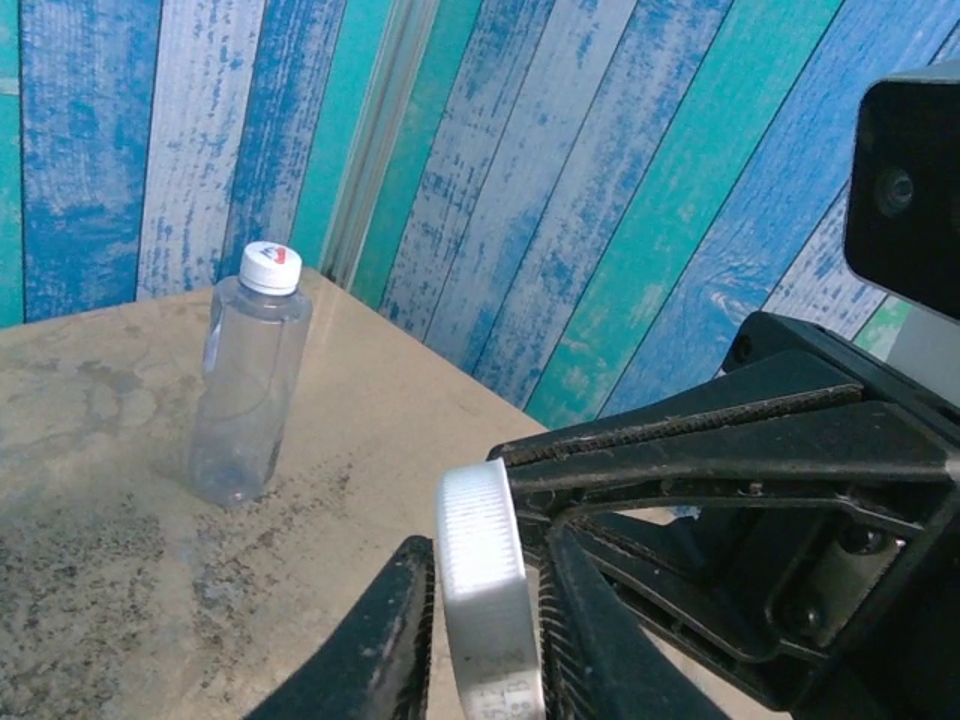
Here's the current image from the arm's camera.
To line the short bottle at 258,311 up horizontally with the white bottle cap at 488,611 in the image, which way should it slide, right or left?
Right.

If the white bottle cap at 488,611 started tipping sideways toward the short bottle at 258,311, which side of the white bottle cap at 488,611, right or left as the camera sees it, would need a brace?
Left.

If someone said the short bottle at 258,311 is nearer the camera than the white bottle cap at 488,611, would they be wrong or right?
Wrong.

